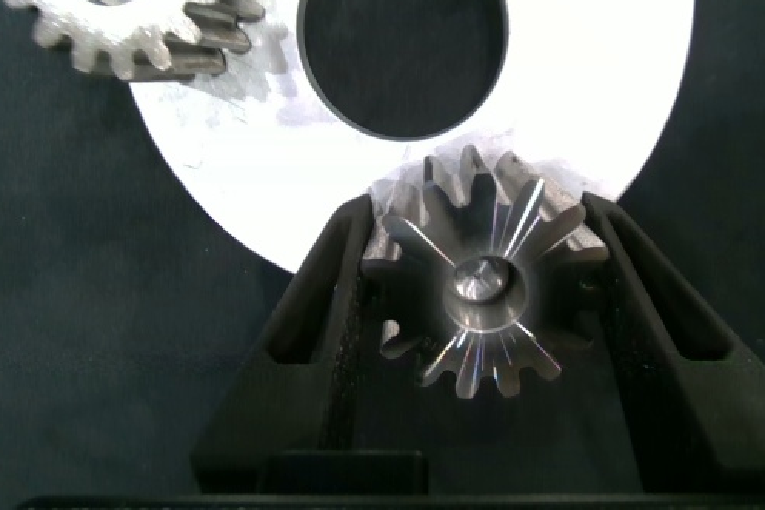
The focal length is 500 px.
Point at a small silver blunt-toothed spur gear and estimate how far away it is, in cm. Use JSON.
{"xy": [481, 234], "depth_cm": 9.5}
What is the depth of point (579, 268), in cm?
9.6
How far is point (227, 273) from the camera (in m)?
0.14
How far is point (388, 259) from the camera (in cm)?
9.5
